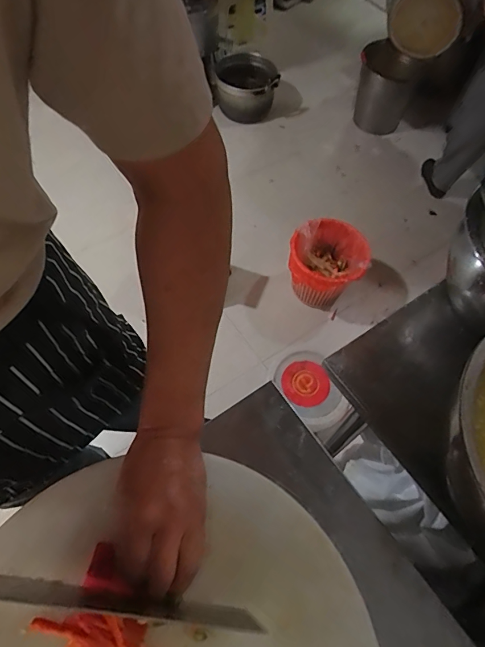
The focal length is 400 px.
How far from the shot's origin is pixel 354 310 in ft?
5.076

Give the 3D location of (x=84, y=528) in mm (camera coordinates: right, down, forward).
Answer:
(-151, 196, 383)

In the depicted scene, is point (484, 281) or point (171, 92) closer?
point (171, 92)

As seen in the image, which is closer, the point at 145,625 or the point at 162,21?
the point at 162,21

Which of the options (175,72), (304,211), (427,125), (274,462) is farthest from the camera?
(427,125)

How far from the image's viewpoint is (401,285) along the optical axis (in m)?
1.515

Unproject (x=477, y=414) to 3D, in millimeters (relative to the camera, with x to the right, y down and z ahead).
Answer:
(241, 93, 409)

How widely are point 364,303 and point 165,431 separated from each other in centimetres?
131.3

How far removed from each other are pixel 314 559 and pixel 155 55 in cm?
40.3

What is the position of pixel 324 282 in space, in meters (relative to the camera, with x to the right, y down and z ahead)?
(0.267, -0.134, 1.301)

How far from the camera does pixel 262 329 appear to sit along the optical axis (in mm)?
1401

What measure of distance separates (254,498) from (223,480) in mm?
34

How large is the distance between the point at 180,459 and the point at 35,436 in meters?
0.169

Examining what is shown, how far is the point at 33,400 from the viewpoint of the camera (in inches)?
14.94

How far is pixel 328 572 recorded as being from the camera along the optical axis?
0.355 metres

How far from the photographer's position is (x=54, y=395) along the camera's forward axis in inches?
16.14

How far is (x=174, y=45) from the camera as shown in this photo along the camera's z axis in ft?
0.762

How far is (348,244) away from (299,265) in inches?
7.81

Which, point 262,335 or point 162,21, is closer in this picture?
point 162,21

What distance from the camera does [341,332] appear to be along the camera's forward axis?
4.992ft

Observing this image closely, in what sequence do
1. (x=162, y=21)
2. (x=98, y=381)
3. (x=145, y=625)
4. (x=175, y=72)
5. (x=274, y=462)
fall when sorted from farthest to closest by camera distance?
(x=98, y=381)
(x=274, y=462)
(x=145, y=625)
(x=175, y=72)
(x=162, y=21)

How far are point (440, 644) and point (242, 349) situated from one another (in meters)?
1.077

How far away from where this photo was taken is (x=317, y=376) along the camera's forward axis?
112.4 cm
